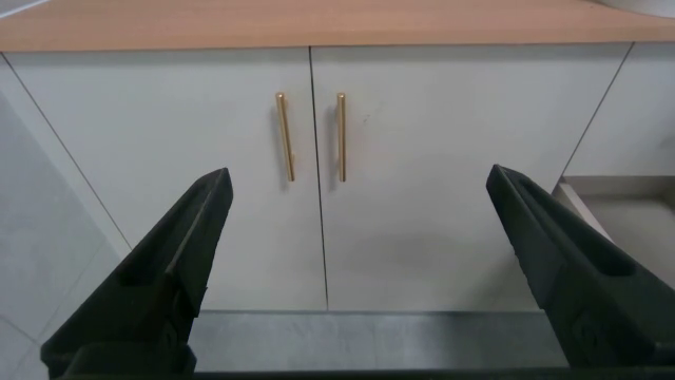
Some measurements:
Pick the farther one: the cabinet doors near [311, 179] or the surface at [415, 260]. The surface at [415, 260].
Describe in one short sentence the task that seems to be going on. The gripper seems to be approaching a closed cabinet, perhaps to open it.
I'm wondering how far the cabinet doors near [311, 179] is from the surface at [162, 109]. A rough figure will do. 9 in.
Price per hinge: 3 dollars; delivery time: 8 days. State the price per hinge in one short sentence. The price per hinge is 3 dollars.
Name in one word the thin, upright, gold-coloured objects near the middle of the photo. Handles
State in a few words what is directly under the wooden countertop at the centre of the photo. White cabinet doors
